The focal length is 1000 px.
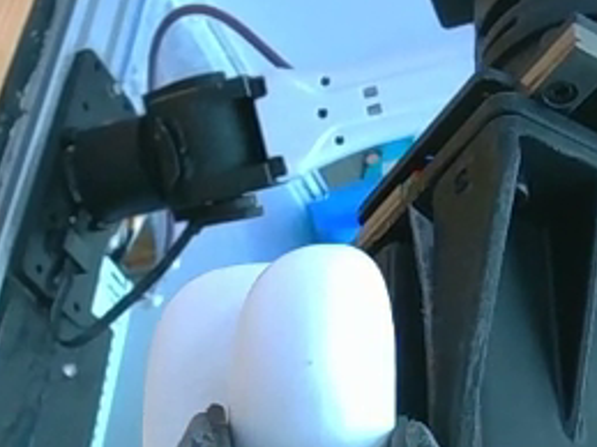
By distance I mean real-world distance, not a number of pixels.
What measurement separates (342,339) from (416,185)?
0.223ft

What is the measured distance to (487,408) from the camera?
6.08 inches

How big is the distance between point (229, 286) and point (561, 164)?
2.46 inches

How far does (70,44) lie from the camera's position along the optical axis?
70.1 cm

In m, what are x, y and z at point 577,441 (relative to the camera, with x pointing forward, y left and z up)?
(0.160, -0.046, -0.036)

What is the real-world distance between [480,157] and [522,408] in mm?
44

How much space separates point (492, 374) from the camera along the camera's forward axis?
15.9 cm

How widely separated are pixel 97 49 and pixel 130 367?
0.233 m

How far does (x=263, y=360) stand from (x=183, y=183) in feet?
1.550

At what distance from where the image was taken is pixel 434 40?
3.131ft

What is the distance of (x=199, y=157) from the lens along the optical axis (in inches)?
23.36

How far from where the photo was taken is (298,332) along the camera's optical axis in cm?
13.2

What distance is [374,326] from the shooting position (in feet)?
0.448

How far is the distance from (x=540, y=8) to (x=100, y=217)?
46.1 centimetres

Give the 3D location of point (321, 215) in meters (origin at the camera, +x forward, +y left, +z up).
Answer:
(1.075, -0.025, 0.007)

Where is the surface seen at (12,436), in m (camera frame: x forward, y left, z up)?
(0.553, 0.160, -0.120)

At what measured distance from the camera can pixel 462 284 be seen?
162 mm

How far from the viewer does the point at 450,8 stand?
29.2 cm
